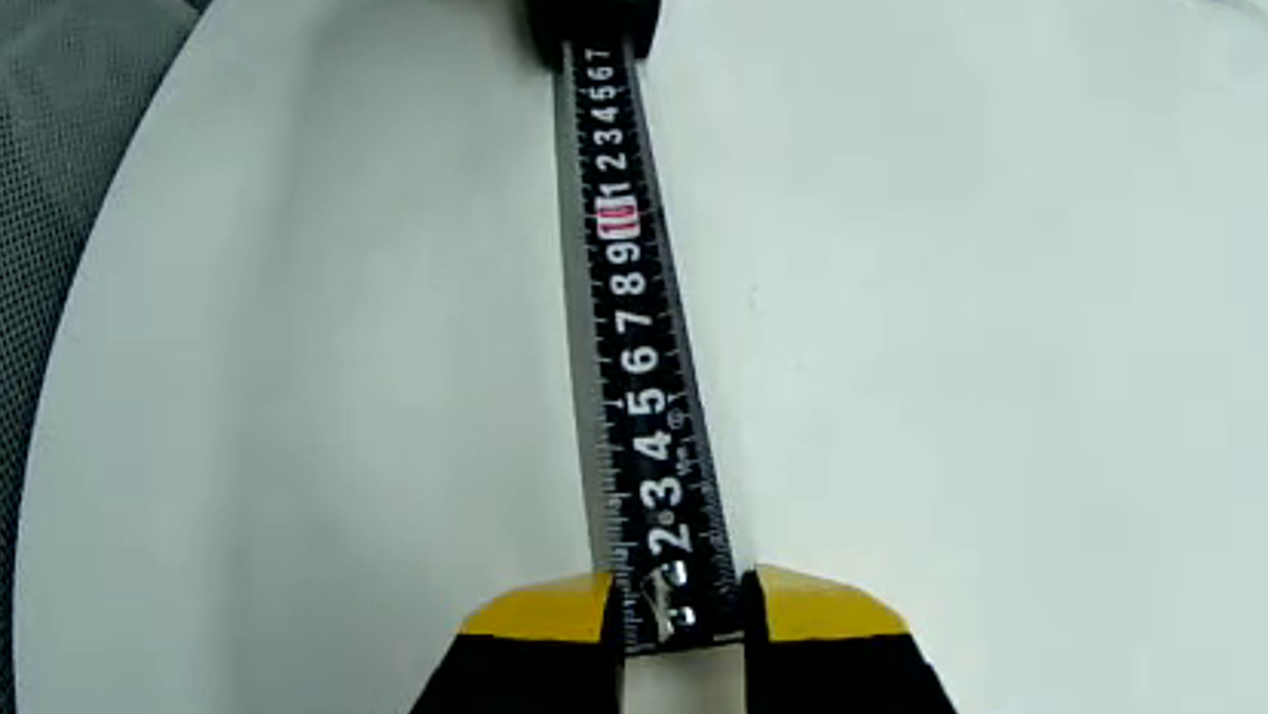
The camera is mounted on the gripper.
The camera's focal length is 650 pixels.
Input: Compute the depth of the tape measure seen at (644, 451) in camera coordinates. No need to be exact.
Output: 5 in
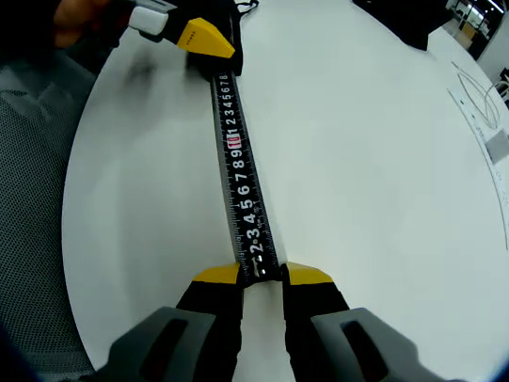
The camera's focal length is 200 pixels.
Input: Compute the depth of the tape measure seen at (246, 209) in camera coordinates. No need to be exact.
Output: 5 in
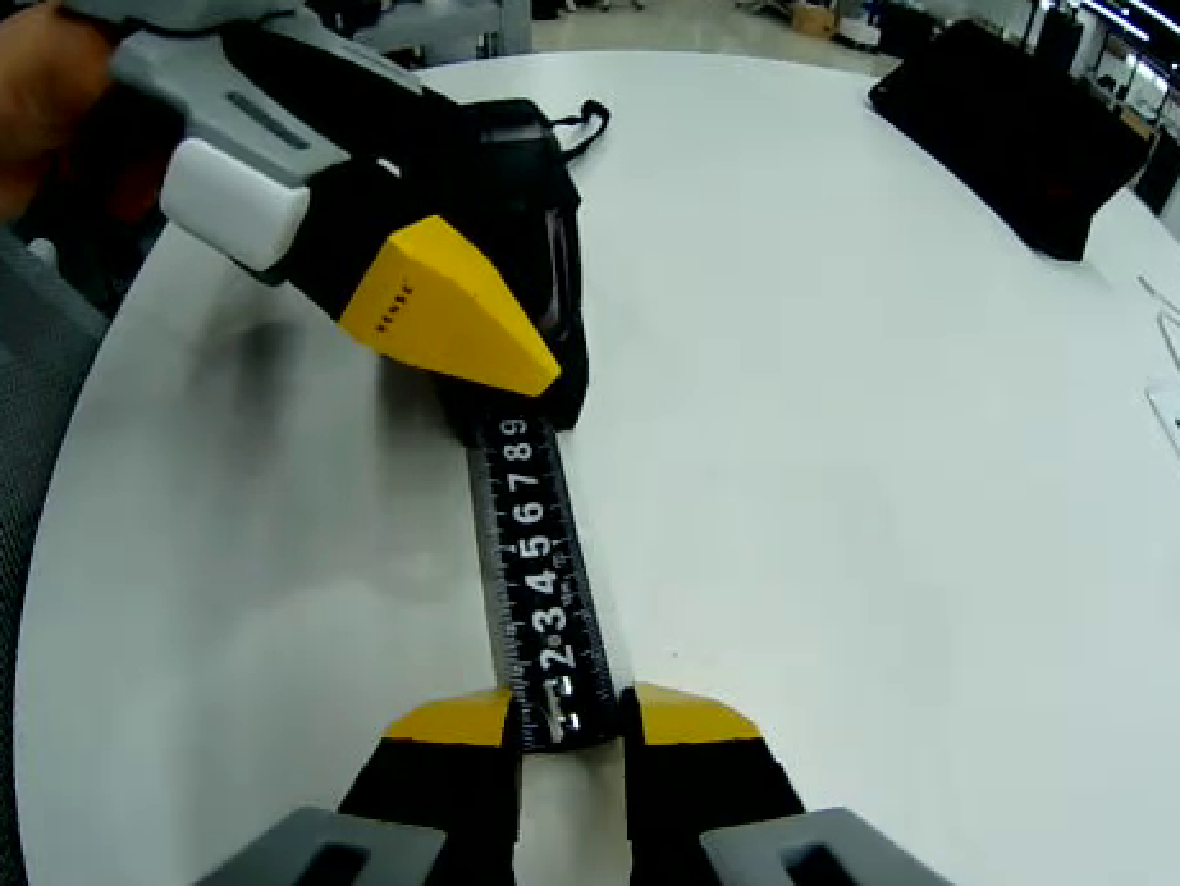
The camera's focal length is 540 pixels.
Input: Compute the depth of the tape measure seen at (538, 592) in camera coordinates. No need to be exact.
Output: 5 in
